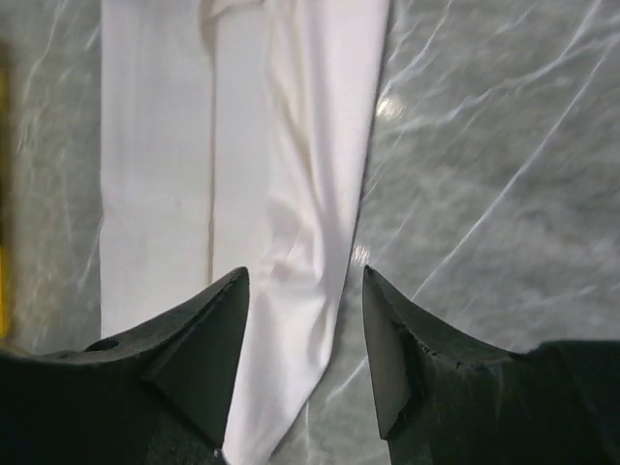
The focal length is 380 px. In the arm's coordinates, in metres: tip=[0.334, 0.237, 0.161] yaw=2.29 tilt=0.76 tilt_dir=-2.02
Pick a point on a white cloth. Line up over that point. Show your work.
White cloth: at (225, 176)
Spot straight below the gripper: (382, 220)
Offset right in the image ≈ -0.135 m
Offset up in the image ≈ 0.031 m
Image right, in the arm's axes = (cos(yaw), sin(yaw)) = (cos(2.29), sin(2.29)) = (-0.659, 0.752)
Image up, in the arm's axes = (-sin(yaw), cos(yaw)) = (-0.752, -0.659)
Move = offset right · image right + offset up · image up = -0.135 · (-0.659, 0.752) + 0.031 · (-0.752, -0.659) = (0.066, -0.122) m
Target = tip + move = (0.334, 0.237) + (0.066, -0.122) = (0.400, 0.115) m
Distance to move = √(0.066² + (-0.122)²) = 0.139 m
Lined up to begin with (within 0.02 m)? 0.139 ≥ 0.02, so no
